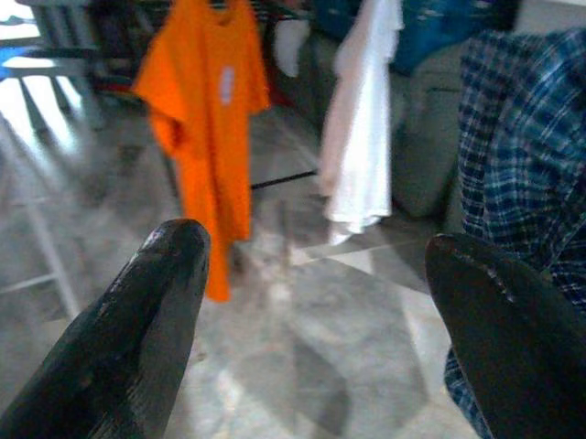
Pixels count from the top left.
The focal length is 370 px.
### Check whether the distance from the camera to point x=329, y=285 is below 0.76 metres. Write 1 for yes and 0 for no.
0

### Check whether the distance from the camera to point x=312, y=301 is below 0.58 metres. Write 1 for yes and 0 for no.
0

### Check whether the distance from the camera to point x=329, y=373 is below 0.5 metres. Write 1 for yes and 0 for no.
0

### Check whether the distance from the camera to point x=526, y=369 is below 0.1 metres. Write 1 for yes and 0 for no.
1

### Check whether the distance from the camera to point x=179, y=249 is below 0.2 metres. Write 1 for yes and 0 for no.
1

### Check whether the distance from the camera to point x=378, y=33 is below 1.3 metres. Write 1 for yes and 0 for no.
1

